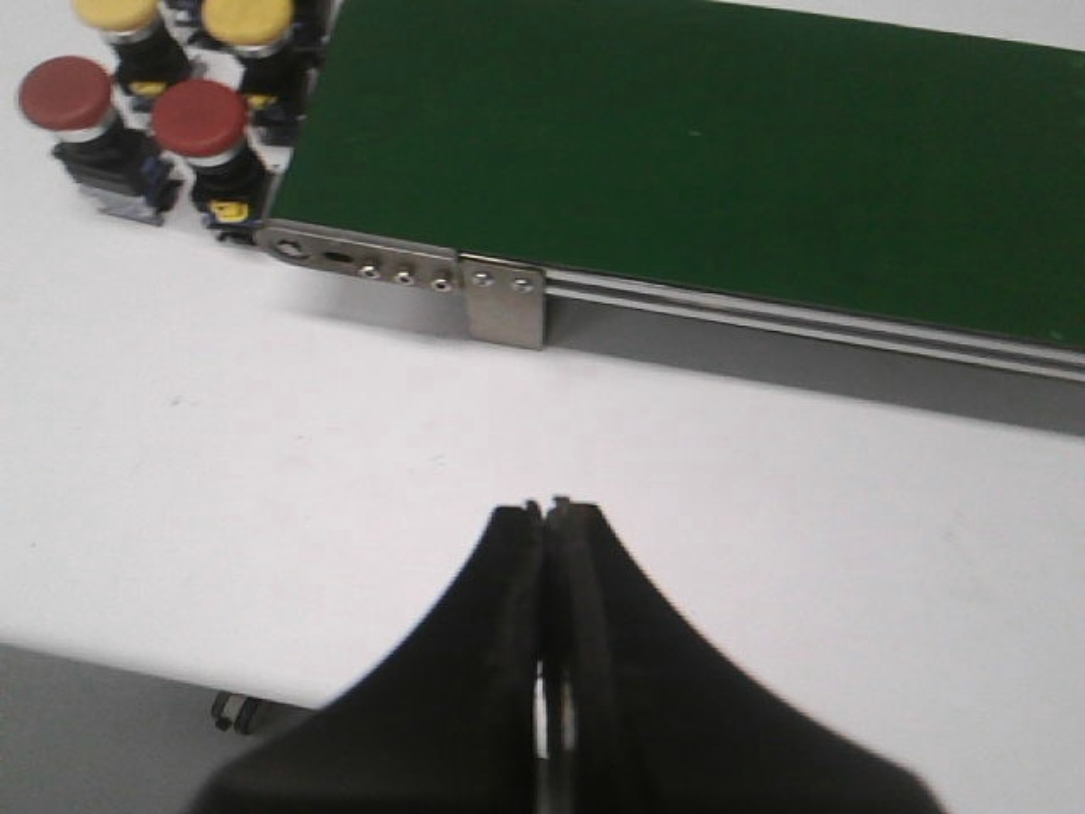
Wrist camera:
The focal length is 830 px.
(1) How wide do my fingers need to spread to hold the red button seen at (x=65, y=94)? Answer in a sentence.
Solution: Edge to edge, the red button seen at (x=65, y=94) spans 0.036 meters.
